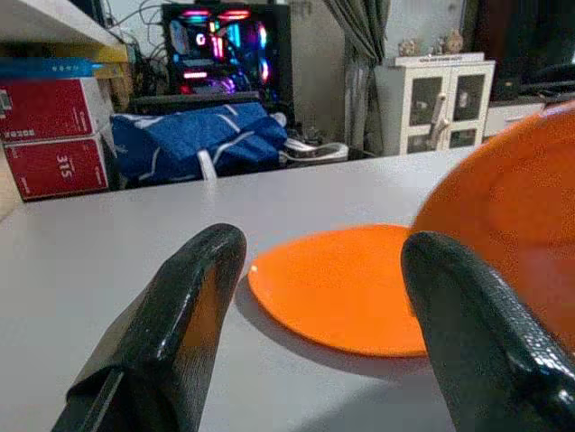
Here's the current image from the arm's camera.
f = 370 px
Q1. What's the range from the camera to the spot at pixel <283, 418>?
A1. 24.7 cm

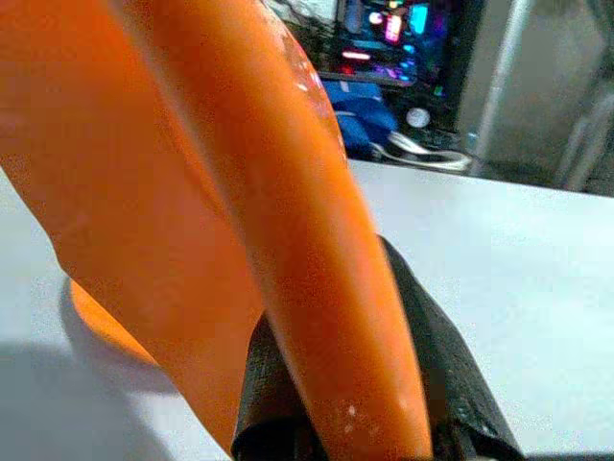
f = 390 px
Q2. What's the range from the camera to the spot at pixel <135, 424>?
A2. 18.0 cm

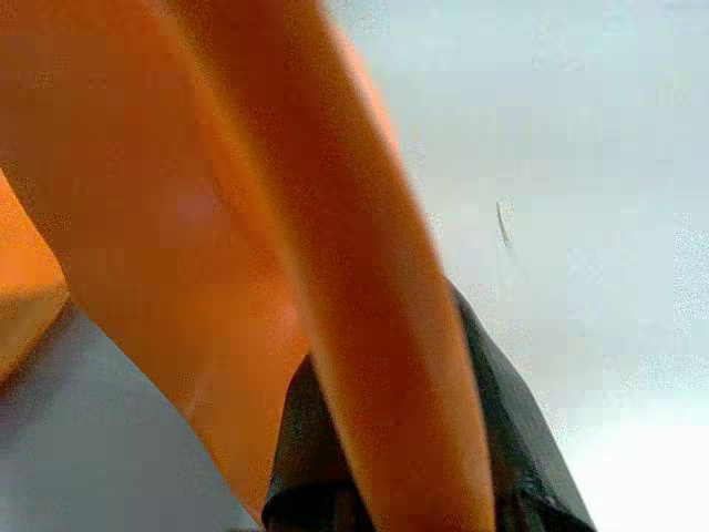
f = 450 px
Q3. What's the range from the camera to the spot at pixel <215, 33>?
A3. 10.3 cm

